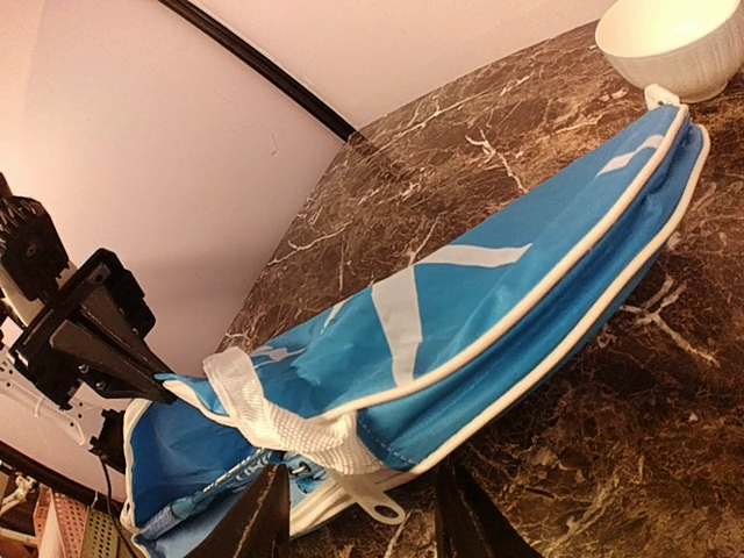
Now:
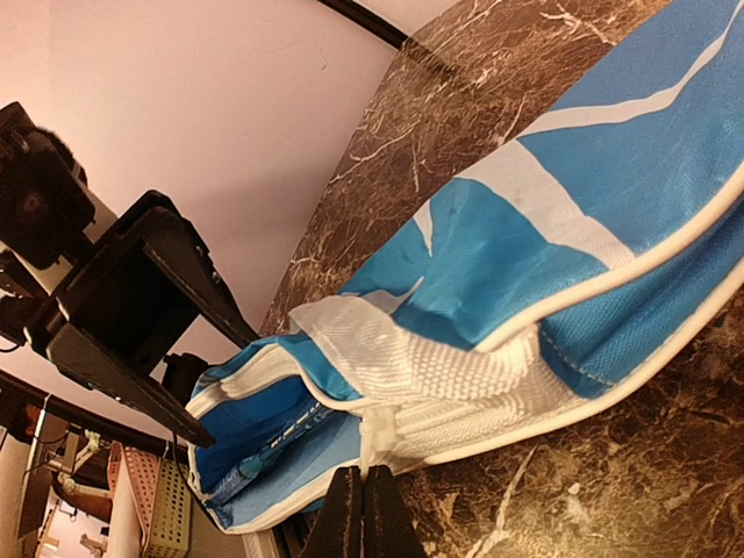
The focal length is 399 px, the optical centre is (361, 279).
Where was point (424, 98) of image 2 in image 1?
[358, 200]
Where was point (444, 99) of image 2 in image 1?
[374, 205]
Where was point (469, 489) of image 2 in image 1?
[361, 542]
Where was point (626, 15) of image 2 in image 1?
[531, 152]
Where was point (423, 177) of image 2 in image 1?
[347, 277]
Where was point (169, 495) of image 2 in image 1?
[95, 544]
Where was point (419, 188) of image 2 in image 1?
[342, 287]
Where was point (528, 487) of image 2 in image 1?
[405, 541]
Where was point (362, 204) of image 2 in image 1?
[293, 292]
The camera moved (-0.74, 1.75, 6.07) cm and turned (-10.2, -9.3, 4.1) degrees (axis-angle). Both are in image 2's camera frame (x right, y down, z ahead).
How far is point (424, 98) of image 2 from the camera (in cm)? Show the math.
Same point in image 1: (358, 200)
Lens distortion: too large to triangulate
Depth ≈ 48.3 cm
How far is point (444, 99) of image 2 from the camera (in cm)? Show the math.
Same point in image 1: (374, 205)
Lens distortion: too large to triangulate
Depth ≈ 42.5 cm
